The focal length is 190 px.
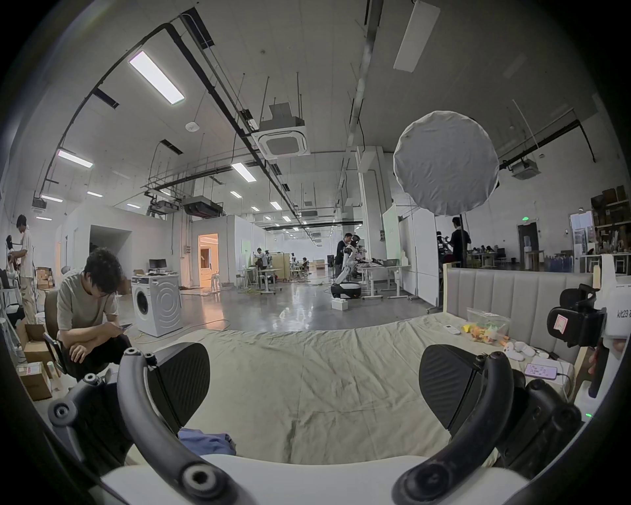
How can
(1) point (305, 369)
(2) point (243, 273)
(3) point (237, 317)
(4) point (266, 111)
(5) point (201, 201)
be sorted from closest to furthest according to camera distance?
(1) point (305, 369), (3) point (237, 317), (4) point (266, 111), (5) point (201, 201), (2) point (243, 273)

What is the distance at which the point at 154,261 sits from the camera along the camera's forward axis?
5289 millimetres

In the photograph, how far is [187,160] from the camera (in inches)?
219.88

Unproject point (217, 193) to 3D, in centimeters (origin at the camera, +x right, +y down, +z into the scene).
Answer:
(-431.9, -262.7, 723.2)

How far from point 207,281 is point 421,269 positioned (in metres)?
7.366

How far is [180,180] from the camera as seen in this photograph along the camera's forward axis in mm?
4659

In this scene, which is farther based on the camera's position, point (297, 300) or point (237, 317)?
point (297, 300)

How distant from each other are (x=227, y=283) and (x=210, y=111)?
601.8 centimetres

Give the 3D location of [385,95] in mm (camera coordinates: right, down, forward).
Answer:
(1882, -4236, 3627)

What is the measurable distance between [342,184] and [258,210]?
398.7cm

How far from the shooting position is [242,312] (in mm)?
3594

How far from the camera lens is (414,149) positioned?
1.107m

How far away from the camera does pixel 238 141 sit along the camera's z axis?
502.5 centimetres

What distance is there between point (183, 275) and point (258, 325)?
5629 mm

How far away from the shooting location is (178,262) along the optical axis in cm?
620.4

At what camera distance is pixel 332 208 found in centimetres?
828.5

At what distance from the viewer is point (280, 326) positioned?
272.5cm

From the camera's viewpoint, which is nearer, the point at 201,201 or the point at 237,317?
the point at 237,317

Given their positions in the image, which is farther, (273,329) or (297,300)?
(297,300)

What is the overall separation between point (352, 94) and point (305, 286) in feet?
20.646

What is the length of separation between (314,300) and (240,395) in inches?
159.85

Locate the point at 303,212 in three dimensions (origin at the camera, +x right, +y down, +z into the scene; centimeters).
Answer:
(-54.2, -184.4, 824.7)

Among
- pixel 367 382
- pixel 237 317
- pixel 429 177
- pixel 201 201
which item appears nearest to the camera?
pixel 367 382
